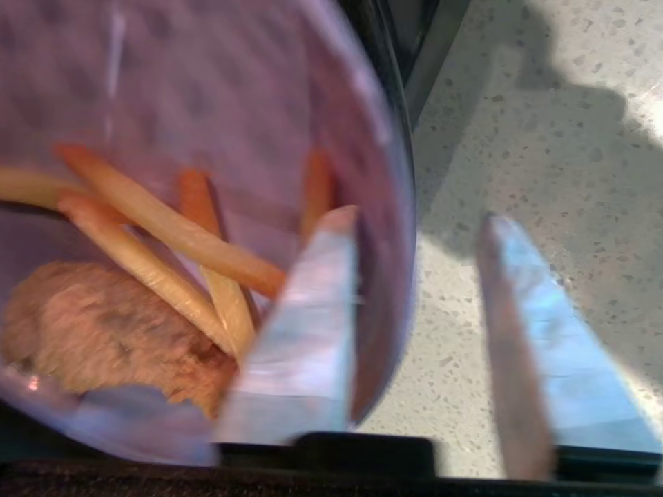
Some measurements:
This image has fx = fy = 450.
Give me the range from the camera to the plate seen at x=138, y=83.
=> 0.170 meters.
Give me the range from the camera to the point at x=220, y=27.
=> 0.152 meters.
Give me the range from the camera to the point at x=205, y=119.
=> 0.170 meters.
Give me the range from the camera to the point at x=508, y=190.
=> 0.182 meters.
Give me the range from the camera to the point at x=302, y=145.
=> 0.155 meters.
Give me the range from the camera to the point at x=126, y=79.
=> 0.169 meters.
